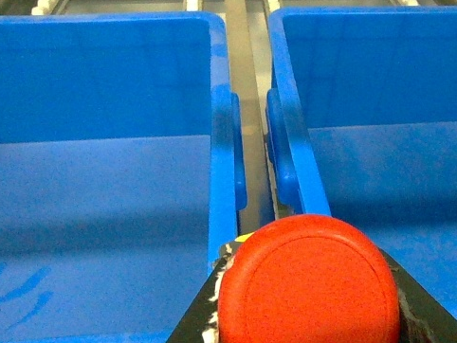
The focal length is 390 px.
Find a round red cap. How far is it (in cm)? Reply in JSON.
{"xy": [310, 310], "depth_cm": 6.9}
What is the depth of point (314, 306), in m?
0.070
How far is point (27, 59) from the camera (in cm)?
38.2
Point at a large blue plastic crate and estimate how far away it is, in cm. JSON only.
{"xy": [415, 118], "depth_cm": 50.3}
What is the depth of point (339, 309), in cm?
7.0
